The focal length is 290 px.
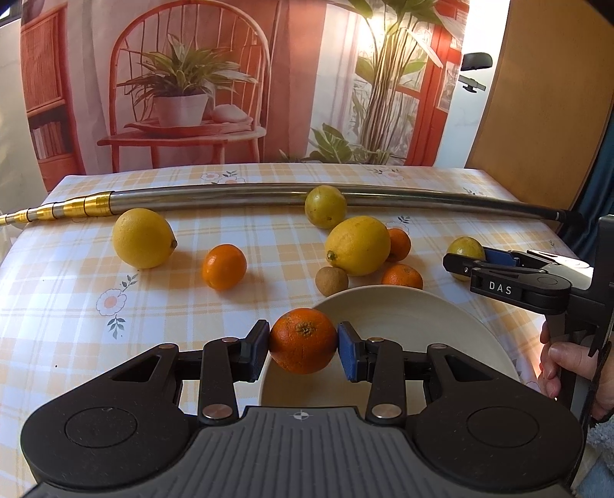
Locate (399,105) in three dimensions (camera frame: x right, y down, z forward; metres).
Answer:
(0.255, -0.405, 0.649)

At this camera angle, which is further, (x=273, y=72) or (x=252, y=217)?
(x=273, y=72)

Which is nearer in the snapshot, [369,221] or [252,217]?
[369,221]

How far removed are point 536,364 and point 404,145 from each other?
67.6 cm

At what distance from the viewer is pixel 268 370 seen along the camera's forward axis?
164 millimetres

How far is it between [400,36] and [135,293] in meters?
0.755

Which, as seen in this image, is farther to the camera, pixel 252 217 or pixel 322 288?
pixel 252 217

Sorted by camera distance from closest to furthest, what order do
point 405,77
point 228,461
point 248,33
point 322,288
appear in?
point 228,461 < point 322,288 < point 248,33 < point 405,77

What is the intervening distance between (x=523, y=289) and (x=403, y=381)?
0.526ft

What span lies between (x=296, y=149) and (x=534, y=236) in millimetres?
605

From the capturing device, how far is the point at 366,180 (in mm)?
434

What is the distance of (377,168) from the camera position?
486mm

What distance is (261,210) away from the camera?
337 millimetres

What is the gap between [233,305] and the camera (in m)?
0.233

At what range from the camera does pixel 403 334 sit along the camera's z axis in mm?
219

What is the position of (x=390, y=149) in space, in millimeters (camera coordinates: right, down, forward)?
(246, -305, 735)

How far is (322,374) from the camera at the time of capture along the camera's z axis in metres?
0.190

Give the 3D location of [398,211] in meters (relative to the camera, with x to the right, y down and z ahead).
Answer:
(0.131, -0.065, 0.372)

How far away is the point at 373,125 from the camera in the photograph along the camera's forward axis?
688 millimetres

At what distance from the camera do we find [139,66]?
0.492 m

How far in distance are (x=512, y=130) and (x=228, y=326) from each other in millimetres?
718

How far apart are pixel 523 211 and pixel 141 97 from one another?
34.78 inches

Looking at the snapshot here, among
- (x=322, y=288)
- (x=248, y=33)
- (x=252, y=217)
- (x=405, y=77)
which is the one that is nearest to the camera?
(x=322, y=288)
